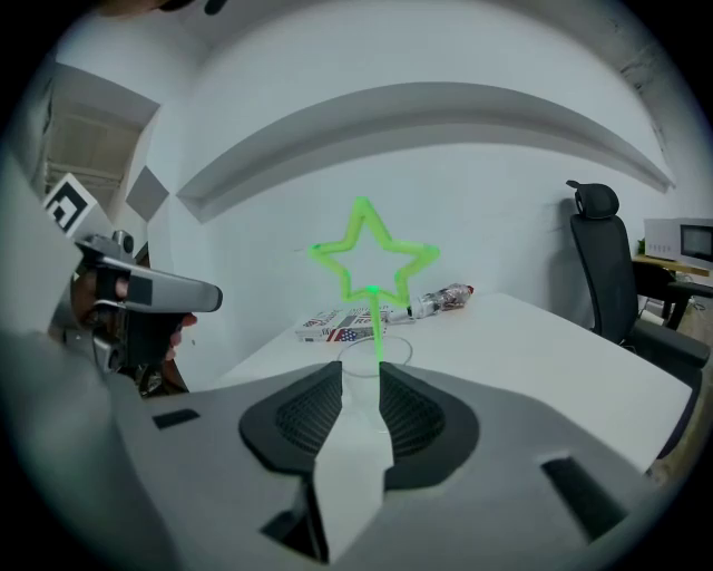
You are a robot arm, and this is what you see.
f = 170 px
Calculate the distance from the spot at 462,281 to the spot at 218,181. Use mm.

About 1198 mm

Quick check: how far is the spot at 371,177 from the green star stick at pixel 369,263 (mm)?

About 318 mm

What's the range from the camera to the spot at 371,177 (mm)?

About 556 mm

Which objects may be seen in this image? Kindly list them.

Gripper jaws, green star wand, box, clear plastic item, white table, black office chair, handheld device, white appliance

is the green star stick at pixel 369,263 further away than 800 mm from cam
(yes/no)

No

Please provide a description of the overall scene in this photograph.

A wide-angle view shows a gripper with dark, textured jaws holding a green star-shaped wand above a white table. A box and a clear plastic item lie on the table, with a white wall behind them. Another handheld device is visible at the left, and a black office chair stands at the right.

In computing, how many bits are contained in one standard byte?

Eight bits

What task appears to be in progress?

The gripper appears to be manipulating a green star-shaped wand above a table.

